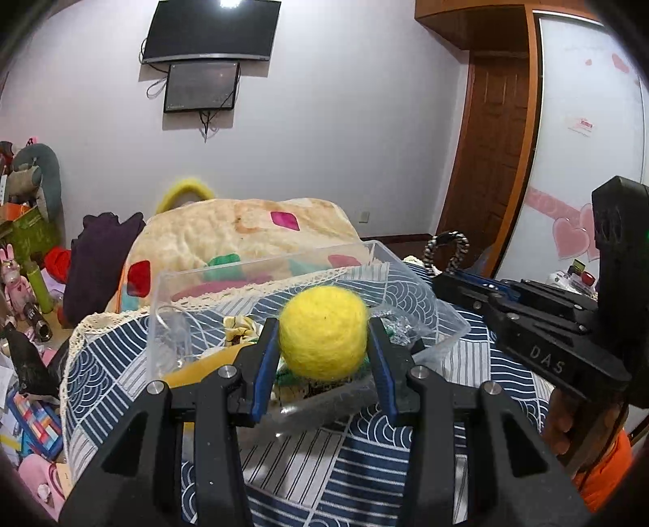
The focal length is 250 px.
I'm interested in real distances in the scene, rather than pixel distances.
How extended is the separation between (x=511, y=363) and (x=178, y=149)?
1.565 meters

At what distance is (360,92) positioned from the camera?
1.390 m

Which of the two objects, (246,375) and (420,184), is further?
(420,184)

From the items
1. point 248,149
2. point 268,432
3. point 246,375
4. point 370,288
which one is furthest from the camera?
point 248,149

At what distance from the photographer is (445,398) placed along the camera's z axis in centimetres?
6.3

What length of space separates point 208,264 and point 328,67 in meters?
1.425

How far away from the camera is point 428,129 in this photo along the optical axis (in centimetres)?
177.4

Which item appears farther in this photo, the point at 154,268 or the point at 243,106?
the point at 243,106

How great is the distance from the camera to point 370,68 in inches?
51.73

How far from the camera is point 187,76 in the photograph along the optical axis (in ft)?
2.848

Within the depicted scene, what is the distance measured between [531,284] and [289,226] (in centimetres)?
65.7

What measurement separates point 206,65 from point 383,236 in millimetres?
1878

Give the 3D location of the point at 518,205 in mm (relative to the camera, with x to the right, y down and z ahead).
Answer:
(1020, -301, 998)

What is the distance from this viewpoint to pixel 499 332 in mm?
92

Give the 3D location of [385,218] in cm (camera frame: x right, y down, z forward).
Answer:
(50.7, -37.1, 205.5)

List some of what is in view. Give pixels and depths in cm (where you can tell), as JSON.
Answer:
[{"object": "clear plastic bin", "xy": [441, 320]}, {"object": "fuzzy yellow felt ball", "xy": [322, 331], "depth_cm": 11.0}]

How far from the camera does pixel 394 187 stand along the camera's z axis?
75.97 inches

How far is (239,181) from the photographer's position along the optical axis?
1.382m
